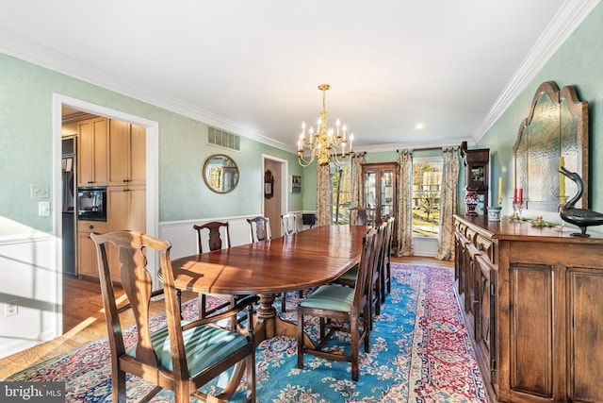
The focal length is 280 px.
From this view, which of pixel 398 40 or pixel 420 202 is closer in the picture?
pixel 398 40

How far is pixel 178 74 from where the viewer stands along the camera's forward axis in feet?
9.36

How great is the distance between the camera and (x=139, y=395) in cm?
171

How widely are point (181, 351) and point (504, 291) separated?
5.39 feet

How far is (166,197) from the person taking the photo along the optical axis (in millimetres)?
3582

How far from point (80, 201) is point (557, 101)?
19.0 ft

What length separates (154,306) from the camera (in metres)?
3.24

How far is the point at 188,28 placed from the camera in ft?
6.86

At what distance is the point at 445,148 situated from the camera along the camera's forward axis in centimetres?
581

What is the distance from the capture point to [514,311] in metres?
1.51

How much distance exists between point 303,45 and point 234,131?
8.97ft

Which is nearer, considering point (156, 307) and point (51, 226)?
point (51, 226)

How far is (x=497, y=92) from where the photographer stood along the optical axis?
3254mm

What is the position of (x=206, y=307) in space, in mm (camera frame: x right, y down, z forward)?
(-1030, 1148, 3072)

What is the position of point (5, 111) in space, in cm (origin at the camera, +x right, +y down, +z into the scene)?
(-232, -70, 221)

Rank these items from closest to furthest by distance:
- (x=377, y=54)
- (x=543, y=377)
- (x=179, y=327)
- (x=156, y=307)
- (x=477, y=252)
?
(x=179, y=327), (x=543, y=377), (x=477, y=252), (x=377, y=54), (x=156, y=307)

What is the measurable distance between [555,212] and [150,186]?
3.95m

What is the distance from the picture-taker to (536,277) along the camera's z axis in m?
1.47

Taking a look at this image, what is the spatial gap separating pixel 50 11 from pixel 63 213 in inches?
139

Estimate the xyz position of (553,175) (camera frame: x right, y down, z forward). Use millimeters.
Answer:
(1845, -193, 2068)

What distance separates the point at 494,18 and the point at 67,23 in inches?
119

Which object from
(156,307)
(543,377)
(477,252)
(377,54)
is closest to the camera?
(543,377)

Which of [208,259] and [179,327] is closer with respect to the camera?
[179,327]
